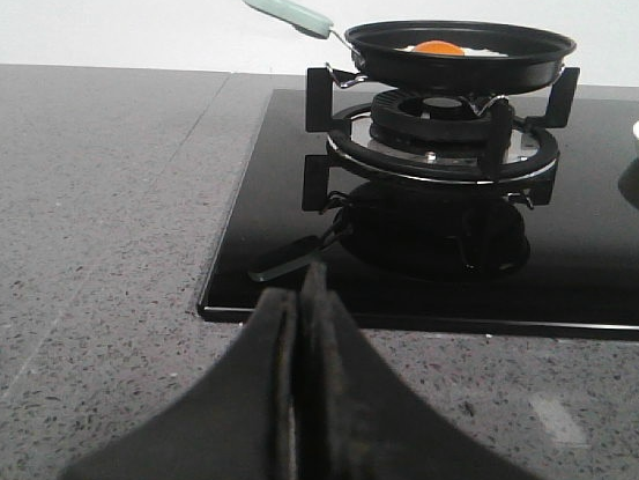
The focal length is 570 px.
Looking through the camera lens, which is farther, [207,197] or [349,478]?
[207,197]

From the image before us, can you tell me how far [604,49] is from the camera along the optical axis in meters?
0.69

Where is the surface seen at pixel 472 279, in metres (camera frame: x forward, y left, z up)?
(0.289, -0.076, -0.019)

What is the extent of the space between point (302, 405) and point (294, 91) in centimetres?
55.8

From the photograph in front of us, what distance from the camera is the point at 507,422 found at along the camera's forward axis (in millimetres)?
210

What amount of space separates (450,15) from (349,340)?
661 mm

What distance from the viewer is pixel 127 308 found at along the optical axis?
10.20 inches

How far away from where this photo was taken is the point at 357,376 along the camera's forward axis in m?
0.08

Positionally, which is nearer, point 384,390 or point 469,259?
point 384,390

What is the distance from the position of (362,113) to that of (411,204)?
0.536 ft

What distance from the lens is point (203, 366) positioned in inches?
8.96

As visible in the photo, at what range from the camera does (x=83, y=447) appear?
0.19 meters

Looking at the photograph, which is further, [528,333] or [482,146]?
[482,146]

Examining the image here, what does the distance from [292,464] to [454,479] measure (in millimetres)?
42

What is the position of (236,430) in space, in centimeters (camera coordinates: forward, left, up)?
(6.8, 1.0, -2.2)

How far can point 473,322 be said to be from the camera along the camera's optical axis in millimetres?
258

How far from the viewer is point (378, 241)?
1.052 ft
